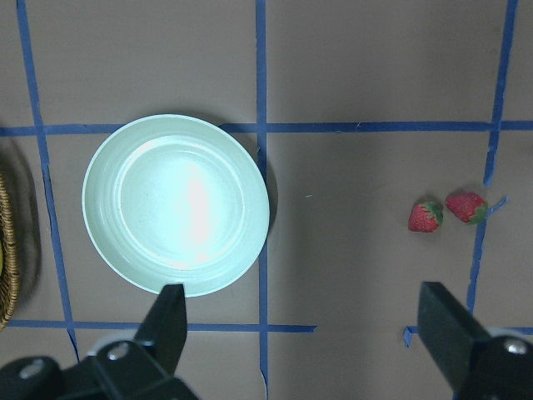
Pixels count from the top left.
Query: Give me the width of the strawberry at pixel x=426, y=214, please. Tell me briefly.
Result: The width of the strawberry at pixel x=426, y=214 is 3 cm.
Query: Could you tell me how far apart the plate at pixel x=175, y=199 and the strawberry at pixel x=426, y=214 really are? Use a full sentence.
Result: The strawberry at pixel x=426, y=214 lies at a distance from the plate at pixel x=175, y=199 of about 26 cm.
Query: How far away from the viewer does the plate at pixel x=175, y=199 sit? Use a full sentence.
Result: From the viewpoint of this photo, the plate at pixel x=175, y=199 is 42 cm away.
